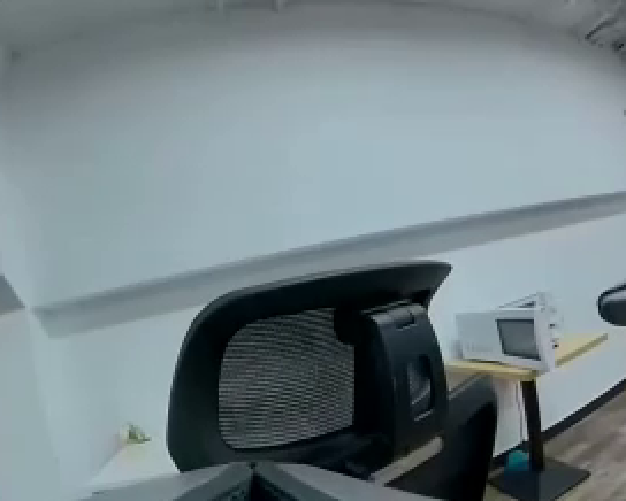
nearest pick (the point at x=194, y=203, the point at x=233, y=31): the point at x=194, y=203
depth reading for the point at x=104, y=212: 151 cm
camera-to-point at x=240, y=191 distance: 170 cm
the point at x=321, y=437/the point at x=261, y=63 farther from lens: the point at x=261, y=63
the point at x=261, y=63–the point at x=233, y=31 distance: 31 cm
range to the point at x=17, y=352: 122 cm
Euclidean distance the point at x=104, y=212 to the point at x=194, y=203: 45 cm
